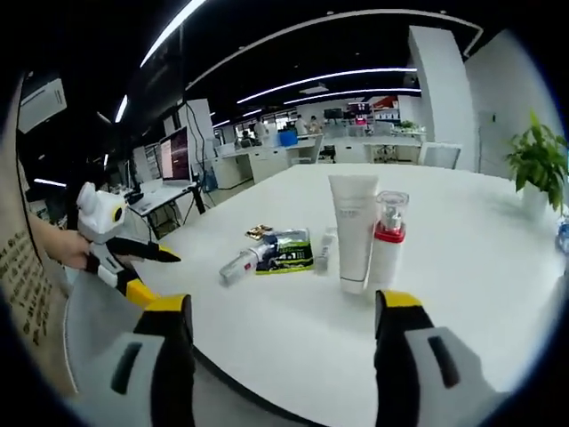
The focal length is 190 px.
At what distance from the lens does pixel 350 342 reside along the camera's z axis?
0.189 meters

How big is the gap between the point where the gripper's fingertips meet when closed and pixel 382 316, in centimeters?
6.8

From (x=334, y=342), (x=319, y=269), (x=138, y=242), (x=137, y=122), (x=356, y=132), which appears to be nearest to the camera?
(x=334, y=342)

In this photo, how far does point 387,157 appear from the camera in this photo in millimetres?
3957

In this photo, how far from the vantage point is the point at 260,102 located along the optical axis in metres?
4.996

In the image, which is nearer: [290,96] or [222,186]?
[222,186]

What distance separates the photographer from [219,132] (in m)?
5.157

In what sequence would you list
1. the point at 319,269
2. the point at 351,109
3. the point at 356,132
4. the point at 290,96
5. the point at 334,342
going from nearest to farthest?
the point at 334,342
the point at 319,269
the point at 356,132
the point at 351,109
the point at 290,96

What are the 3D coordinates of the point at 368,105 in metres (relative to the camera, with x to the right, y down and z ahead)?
(2.223, -2.791, 3.927)

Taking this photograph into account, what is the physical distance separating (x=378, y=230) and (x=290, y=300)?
0.179m

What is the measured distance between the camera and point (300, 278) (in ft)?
1.065

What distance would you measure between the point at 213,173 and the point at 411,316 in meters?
4.299

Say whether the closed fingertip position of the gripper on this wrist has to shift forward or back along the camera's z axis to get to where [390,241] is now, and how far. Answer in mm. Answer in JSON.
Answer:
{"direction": "forward", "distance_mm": 57}

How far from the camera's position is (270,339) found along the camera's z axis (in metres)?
0.217

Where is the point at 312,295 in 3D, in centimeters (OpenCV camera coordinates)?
(4.8, 13.7, 28.3)

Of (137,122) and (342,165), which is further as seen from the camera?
(342,165)

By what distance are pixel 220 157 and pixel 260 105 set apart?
2.658 metres

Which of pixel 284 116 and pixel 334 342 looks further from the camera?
pixel 284 116

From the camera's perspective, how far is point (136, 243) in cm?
23.7

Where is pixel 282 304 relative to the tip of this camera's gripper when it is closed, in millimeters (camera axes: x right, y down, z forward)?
(-13, 94, 149)

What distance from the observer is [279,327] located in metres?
0.234

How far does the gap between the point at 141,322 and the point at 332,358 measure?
215mm

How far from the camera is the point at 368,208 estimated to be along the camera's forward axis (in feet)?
0.669

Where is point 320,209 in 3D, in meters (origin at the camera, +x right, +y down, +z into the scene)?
(0.116, -0.009, 0.573)

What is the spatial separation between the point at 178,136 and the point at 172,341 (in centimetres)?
80.4

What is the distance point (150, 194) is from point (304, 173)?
0.820m

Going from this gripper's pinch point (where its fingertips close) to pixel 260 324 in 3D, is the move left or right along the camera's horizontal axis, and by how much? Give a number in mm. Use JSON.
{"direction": "left", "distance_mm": 46}
